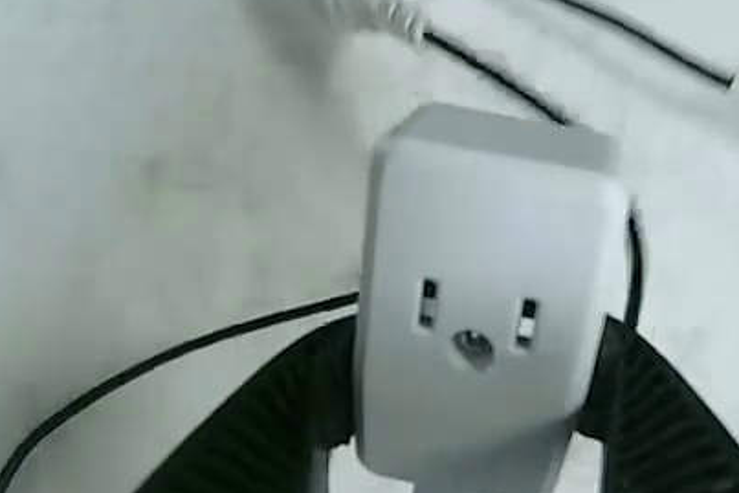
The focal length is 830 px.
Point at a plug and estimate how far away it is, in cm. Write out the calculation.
Position in the image: (499, 211)
Edge pixels: (361, 304), (601, 337)
Size in pixels = sqrt((601 - 361)**2 + (337 - 304)**2) = 242 px
Real size ~ 3.4 cm
Distance from the camera = focal length * real size / size in pixels = 830 * 3.4 / 242 = 11.7 cm
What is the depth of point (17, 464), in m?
0.227
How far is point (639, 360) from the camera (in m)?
0.123
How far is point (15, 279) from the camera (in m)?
0.241
